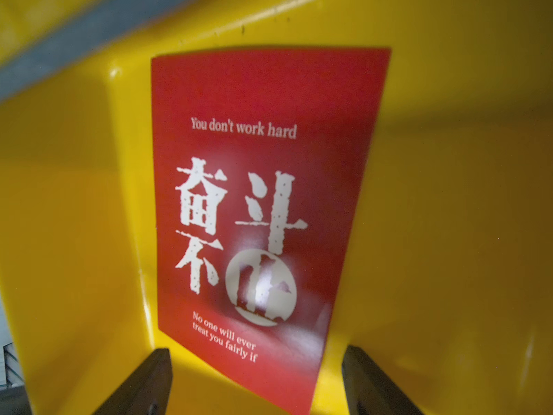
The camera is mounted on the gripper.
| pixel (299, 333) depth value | 9.5 centimeters. |
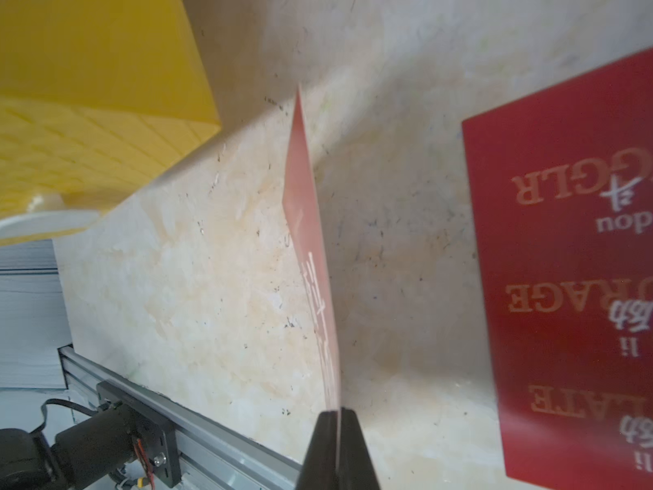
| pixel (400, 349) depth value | 13.0 centimeters. |
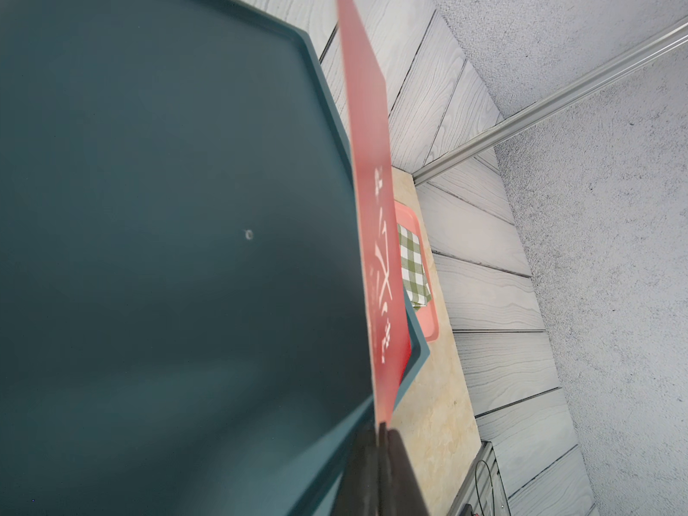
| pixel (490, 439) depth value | 73.4 centimeters. |
